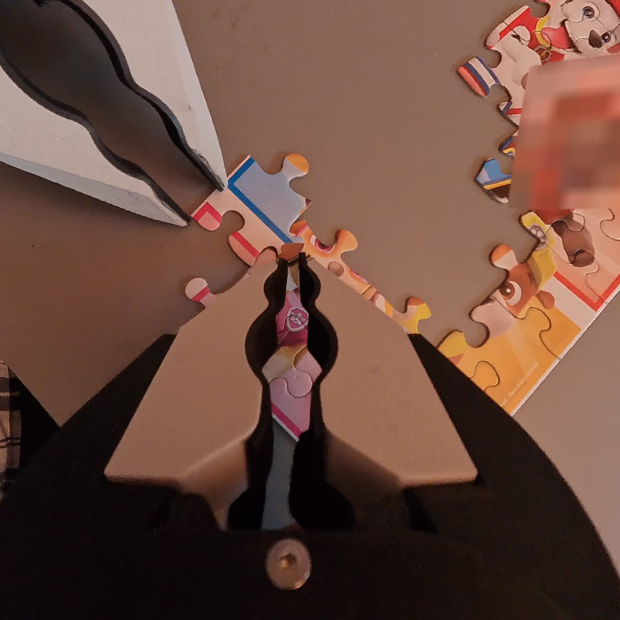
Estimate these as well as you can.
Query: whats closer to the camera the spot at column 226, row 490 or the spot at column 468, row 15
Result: The spot at column 226, row 490 is closer to the camera.
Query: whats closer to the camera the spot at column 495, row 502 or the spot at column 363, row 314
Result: The spot at column 495, row 502 is closer to the camera.
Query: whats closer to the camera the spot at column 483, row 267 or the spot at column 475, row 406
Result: The spot at column 475, row 406 is closer to the camera.
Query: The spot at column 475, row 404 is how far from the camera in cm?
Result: It's 7.9 cm away.
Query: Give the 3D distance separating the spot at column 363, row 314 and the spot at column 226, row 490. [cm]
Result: Straight line: 5.4 cm.
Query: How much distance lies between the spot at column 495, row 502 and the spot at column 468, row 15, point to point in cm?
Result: Straight line: 20.3 cm.
